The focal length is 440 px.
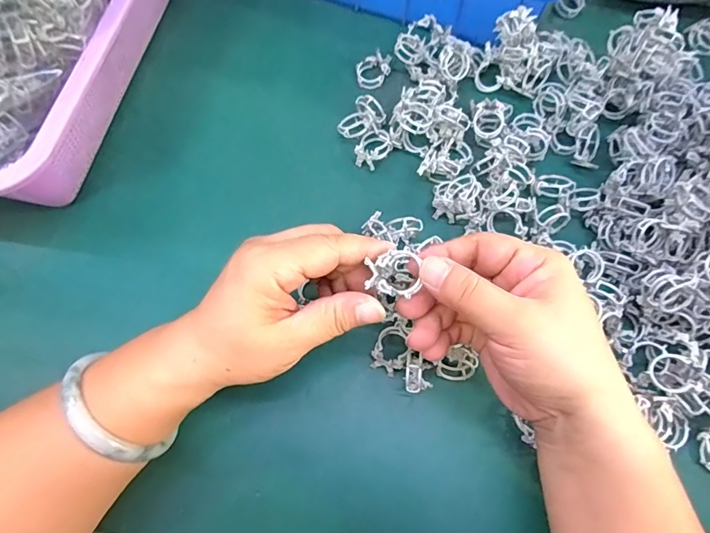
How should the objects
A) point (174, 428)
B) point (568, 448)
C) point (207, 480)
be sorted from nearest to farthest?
1. point (568, 448)
2. point (174, 428)
3. point (207, 480)

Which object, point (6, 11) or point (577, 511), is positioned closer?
point (577, 511)

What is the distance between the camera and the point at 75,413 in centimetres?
22.3

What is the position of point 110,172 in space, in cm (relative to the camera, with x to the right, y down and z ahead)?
(-19.2, -7.4, 35.4)

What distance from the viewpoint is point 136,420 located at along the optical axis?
22.9 cm

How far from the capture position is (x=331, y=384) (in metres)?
0.297

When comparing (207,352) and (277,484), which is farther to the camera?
(277,484)

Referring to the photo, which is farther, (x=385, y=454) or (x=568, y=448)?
(x=385, y=454)

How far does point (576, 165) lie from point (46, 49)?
38.9cm

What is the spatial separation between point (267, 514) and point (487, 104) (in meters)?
0.330

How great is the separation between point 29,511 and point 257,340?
0.136m

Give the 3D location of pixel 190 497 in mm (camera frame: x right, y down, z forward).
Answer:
(-101, 142, 275)

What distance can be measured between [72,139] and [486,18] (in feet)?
1.091

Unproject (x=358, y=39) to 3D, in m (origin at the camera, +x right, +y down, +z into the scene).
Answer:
(0.004, -0.207, 0.407)

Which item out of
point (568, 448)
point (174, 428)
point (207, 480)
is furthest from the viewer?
point (207, 480)

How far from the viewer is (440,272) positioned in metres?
0.220

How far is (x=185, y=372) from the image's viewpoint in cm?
22.6

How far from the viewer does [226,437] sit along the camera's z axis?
11.24 inches

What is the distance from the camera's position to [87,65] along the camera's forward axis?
29.1 cm

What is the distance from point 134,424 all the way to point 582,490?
0.736ft

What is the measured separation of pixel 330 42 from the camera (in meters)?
0.404

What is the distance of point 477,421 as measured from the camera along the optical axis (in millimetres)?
291

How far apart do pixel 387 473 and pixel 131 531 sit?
15.7cm
